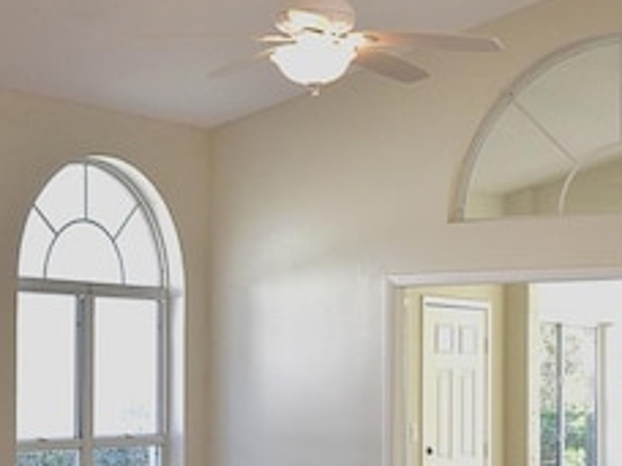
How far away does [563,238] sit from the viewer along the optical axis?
24.0 feet

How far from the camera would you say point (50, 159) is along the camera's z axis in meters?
7.43

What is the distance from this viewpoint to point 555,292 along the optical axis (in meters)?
11.7

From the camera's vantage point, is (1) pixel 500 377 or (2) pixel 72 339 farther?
(1) pixel 500 377

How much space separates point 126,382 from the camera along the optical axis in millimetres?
7948

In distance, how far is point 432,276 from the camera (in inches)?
301

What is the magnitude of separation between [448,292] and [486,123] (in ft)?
9.35

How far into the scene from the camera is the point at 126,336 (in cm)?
798

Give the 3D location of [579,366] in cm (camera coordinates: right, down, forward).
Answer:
(234, 116, 1237)

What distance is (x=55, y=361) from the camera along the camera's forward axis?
7.54 meters

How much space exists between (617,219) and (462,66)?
1.21 metres

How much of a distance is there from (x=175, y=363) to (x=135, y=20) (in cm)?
230

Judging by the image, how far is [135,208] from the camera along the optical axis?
8.14 m

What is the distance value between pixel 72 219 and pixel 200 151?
104 centimetres

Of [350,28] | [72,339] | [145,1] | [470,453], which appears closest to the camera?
[350,28]

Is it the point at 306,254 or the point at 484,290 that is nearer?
the point at 306,254

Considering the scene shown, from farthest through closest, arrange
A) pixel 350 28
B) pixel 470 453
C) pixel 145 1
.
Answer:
pixel 470 453 → pixel 145 1 → pixel 350 28

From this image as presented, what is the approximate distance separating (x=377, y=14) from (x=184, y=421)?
2.59 m

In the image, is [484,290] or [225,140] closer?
[225,140]

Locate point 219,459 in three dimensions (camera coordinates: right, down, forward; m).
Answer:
(-0.53, 1.31, 8.25)

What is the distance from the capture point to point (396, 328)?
25.7 ft

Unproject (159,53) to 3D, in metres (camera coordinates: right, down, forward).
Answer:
(-0.72, -0.86, 7.06)

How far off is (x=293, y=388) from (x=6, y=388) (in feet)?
5.58
